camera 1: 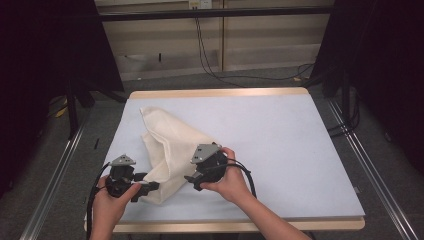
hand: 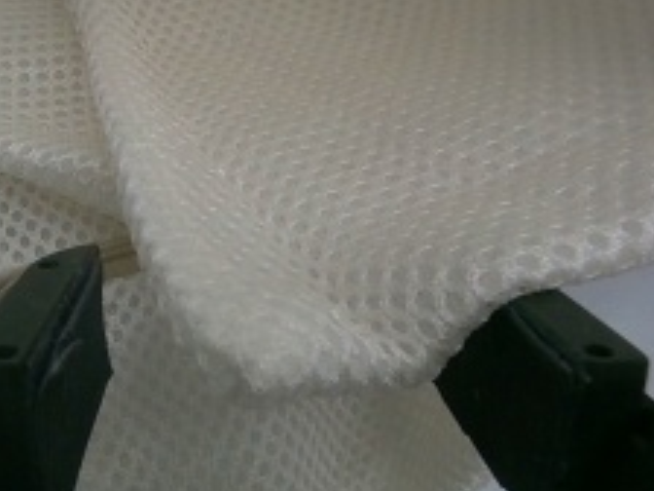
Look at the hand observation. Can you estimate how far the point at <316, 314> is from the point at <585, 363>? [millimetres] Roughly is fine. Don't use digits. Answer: thirty-two millimetres
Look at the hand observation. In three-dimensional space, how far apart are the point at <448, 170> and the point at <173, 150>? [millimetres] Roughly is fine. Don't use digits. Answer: forty-seven millimetres
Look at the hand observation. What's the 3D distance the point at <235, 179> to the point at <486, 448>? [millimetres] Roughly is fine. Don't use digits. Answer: fifty-nine millimetres
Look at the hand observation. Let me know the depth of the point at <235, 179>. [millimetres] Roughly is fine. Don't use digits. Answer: one hundred fourteen millimetres
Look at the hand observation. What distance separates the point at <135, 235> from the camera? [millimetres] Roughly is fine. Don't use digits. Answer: ninety-three millimetres
